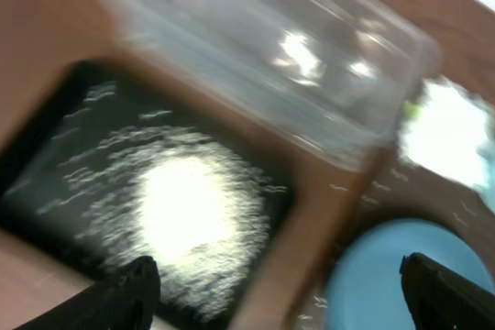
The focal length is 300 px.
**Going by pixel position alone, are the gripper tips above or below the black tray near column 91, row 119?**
Below.

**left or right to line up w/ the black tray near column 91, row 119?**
Left.

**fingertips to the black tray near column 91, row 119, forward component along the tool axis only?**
239mm.

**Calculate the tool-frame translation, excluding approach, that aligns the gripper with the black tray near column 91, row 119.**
Left: 203mm; down: 24mm.

